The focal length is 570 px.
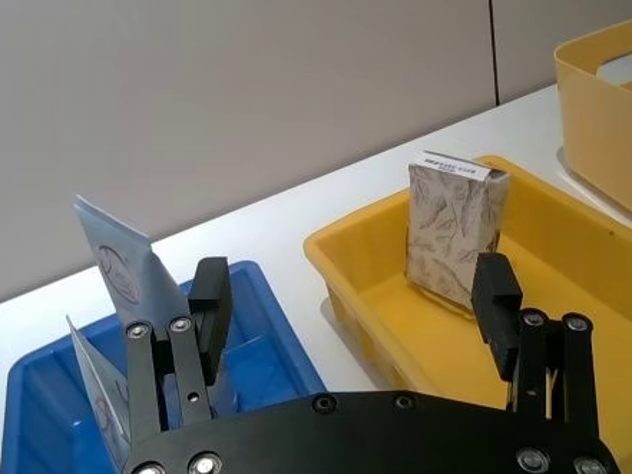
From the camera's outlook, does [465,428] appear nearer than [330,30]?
Yes

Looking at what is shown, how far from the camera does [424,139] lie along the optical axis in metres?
0.684

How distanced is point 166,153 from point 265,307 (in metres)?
0.236

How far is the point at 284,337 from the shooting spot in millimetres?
359

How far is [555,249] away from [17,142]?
0.456 metres

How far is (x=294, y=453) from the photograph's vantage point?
12.3 centimetres

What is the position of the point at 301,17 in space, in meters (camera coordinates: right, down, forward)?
(-0.014, -0.215, 0.543)

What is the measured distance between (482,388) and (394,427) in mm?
272

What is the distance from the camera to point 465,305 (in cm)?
42.4

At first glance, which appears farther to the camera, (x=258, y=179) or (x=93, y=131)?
(x=258, y=179)

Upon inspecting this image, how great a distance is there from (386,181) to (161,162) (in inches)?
9.46

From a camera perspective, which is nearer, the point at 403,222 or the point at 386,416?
the point at 386,416

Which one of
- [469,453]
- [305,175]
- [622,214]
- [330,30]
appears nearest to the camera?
[469,453]

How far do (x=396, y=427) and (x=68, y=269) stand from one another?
50.7 cm

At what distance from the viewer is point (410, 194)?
419mm

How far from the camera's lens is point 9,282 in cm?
54.1

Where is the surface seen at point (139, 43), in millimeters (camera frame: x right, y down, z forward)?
(-154, -169, 488)

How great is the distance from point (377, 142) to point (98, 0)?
336mm

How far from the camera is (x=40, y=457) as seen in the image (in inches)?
14.22

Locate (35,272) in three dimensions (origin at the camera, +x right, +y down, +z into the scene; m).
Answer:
(-0.269, 0.034, 0.548)

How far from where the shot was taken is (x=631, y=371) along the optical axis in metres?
0.366

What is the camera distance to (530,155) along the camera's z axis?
0.613m

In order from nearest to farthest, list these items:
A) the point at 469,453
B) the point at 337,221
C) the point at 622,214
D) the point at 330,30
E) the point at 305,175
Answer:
the point at 469,453
the point at 337,221
the point at 622,214
the point at 330,30
the point at 305,175
